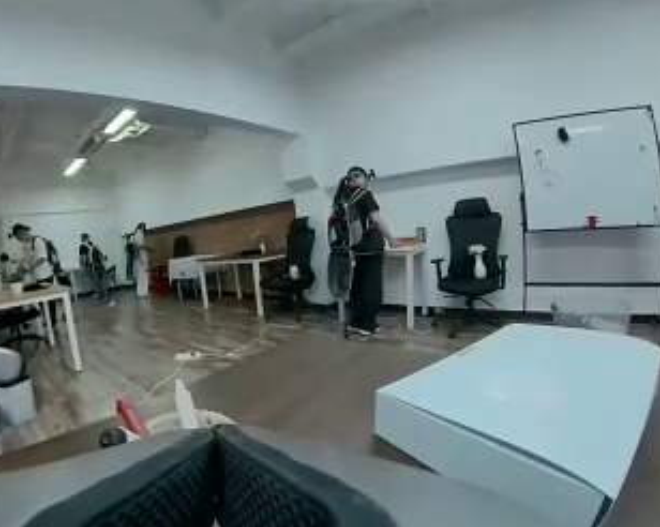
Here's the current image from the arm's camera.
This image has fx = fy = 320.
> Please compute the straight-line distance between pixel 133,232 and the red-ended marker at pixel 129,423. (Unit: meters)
Roughly 6.24 m
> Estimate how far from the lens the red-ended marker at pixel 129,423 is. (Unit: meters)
Roughly 0.20 m
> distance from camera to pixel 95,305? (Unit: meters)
Roughly 4.74 m
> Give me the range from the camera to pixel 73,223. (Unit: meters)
Roughly 4.65 m
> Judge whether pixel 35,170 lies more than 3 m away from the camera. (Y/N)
Y
